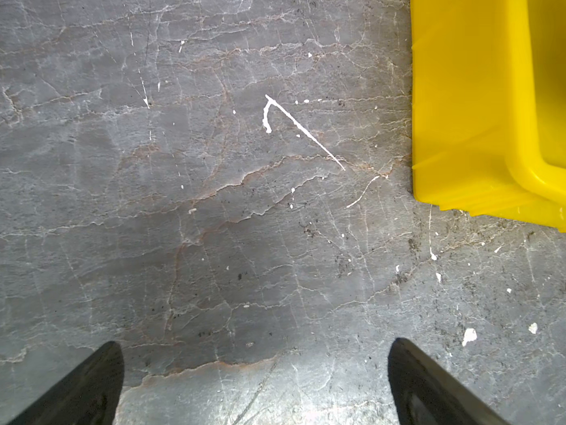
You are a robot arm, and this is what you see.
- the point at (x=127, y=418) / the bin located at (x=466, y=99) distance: 0.24 m
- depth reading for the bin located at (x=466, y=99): 0.16 m
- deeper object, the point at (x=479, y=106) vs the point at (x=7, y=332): the point at (x=479, y=106)
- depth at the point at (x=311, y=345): 0.16 m
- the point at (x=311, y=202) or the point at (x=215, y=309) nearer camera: the point at (x=215, y=309)
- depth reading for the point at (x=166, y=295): 0.14 m
